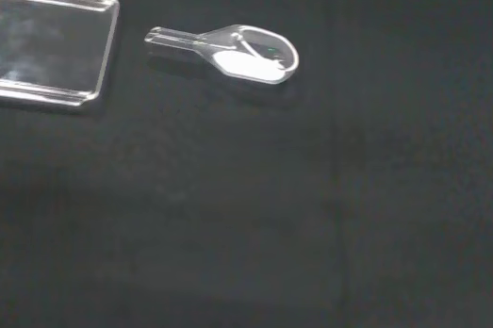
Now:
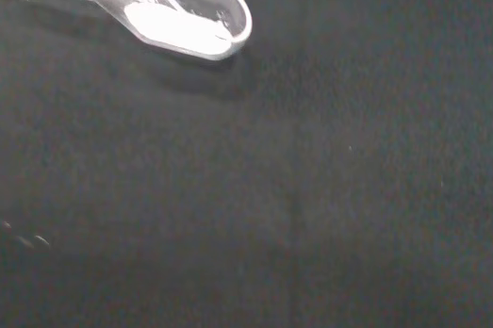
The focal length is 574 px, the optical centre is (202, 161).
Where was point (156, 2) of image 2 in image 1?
[236, 49]
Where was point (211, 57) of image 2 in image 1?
[272, 82]
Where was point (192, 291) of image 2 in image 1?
[275, 223]
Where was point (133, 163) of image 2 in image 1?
[229, 150]
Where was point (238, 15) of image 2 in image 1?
[288, 54]
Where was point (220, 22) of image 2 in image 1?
[276, 60]
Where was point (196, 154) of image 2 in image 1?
[269, 143]
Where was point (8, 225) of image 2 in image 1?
[160, 187]
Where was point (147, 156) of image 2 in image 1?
[238, 145]
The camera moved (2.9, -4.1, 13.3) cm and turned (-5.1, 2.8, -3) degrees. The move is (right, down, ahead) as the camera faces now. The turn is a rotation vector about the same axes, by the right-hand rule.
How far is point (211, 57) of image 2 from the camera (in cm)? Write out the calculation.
Same point in image 1: (272, 82)
Lens distortion: small
With the camera's turn undone = (272, 82) rotated by (5.1, -2.8, 3) degrees = (250, 33)
Disparity in x = 250 - 211 = 39 px
Pixels from centre = 250 - 202 = 48 px
Depth = (focal length * move right - pixels from centre * move ahead) / disparity = (574 * 2.9 - 48 * 13.3) / 39 = (1664.6 - 638.4) / 39 = 1026.2 / 39 = 26.3 cm
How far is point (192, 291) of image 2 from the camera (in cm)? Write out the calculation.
Same point in image 1: (275, 223)
Lens distortion: small
With the camera's turn undone = (275, 223) rotated by (5.1, -2.8, 3) degrees = (244, 174)
Disparity in y = 174 - 291 = -117 px
Pixels from centre = 174 - 161 = 13 px
Depth = (focal length * move down - pixels from centre * move ahead) / disparity = (574 * (-4.1) - 13 * 13.3) / (-117) = (-2353.4 - 172.9) / (-117) = -2526.3 / (-117) = 21.6 cm
